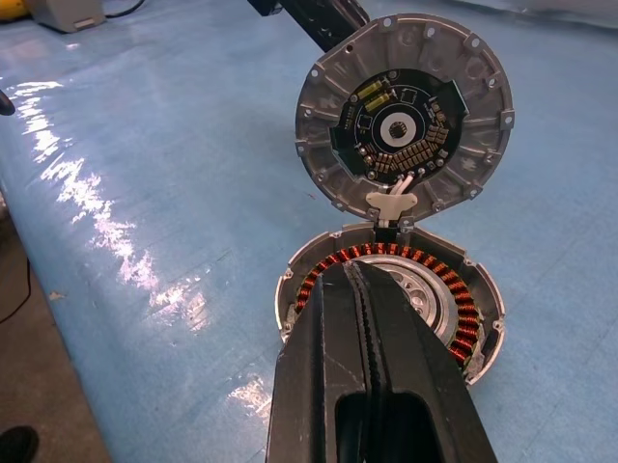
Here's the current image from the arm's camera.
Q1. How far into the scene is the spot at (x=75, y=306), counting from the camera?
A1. 0.220 meters or so.

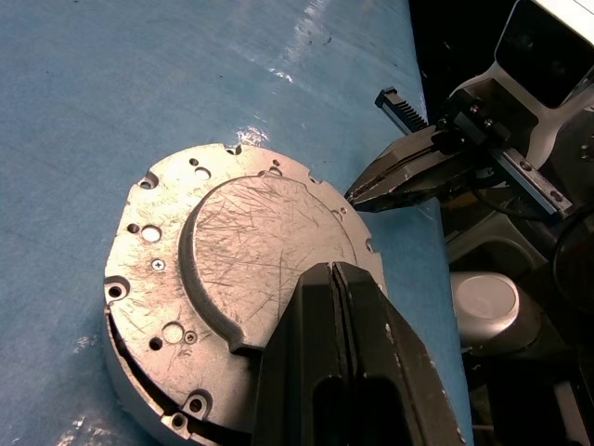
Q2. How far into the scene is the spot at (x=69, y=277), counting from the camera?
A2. 0.127 meters or so.

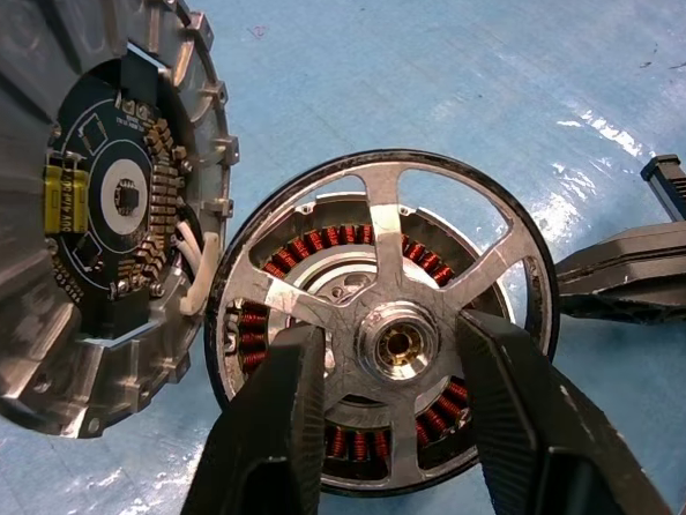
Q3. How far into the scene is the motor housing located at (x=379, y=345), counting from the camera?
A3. 0.096 meters or so.

